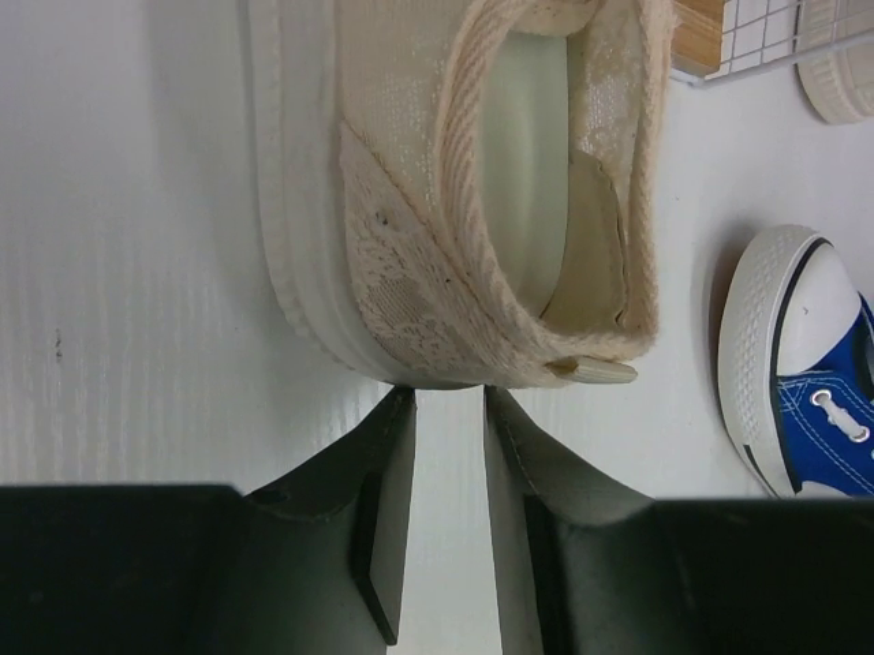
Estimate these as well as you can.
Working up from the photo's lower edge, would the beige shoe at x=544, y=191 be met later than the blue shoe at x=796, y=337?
Yes.

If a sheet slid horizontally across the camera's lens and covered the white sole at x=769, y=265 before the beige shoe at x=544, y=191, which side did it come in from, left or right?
Right.

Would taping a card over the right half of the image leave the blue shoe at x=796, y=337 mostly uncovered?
No.

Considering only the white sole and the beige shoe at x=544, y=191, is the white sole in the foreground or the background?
The background.

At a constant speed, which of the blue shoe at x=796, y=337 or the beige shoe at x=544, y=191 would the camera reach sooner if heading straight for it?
The beige shoe.

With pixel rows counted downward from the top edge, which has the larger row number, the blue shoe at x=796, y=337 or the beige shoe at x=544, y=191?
The blue shoe.

